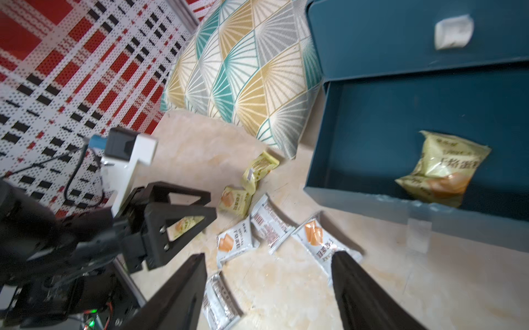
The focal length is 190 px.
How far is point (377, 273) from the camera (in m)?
0.234
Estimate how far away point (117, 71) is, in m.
0.595
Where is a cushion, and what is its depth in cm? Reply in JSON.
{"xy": [245, 76], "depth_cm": 30.3}
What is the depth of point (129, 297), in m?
0.373
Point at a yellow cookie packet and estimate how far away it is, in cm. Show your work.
Pixel: (265, 163)
Endpoints: (244, 188), (271, 156)
Apparent span = √((271 - 244)² + (188 - 156)²) = 42 px
Physical span ≈ 7.9 cm
Depth = focal length · physical span / apparent span = 190 · 7.9 / 42 = 35.7 cm
